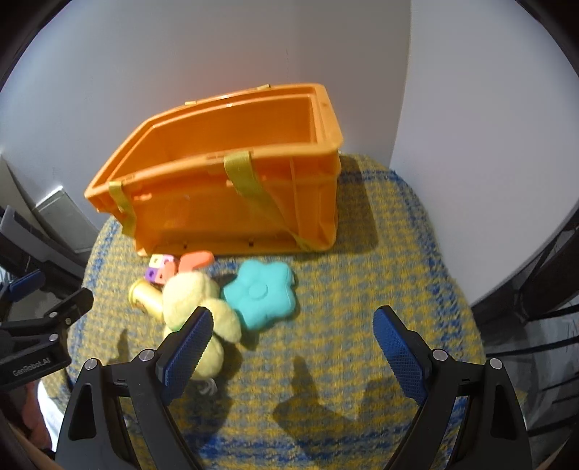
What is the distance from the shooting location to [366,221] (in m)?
0.29

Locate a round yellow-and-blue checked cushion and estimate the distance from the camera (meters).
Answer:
(361,325), 0.212 meters

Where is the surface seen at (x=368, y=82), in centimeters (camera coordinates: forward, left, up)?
(29.0, -12.4, 28.2)

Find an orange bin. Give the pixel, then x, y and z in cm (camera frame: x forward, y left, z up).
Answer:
(231,209), at (21.8, 6.6, 3.7)

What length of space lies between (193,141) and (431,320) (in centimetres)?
42.4

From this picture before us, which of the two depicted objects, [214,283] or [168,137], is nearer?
[214,283]

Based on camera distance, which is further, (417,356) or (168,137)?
(168,137)

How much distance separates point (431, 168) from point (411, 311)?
243 mm

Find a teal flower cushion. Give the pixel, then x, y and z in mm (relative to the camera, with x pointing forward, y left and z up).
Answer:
(261, 293), at (223, 37, -49)

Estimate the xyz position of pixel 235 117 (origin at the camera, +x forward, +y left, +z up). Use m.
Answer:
(0.285, 0.092, 0.193)

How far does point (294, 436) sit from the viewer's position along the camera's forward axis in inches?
5.97

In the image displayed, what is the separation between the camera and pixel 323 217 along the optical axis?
221mm

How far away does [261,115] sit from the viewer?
284mm

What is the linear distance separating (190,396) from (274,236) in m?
0.21

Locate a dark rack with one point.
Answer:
[543, 289]

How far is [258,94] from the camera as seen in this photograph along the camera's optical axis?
25.8 cm

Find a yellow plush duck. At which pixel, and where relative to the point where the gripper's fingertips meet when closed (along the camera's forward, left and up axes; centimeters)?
(195, 299), offset (6.1, 9.7, -1.4)

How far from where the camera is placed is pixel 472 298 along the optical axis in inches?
8.47

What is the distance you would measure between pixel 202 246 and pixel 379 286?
0.732 feet

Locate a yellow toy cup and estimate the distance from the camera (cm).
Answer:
(144, 294), 21.3 cm

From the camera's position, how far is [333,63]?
26.7 centimetres

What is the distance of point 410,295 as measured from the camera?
22.2 cm

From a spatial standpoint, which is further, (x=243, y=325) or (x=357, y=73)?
(x=357, y=73)
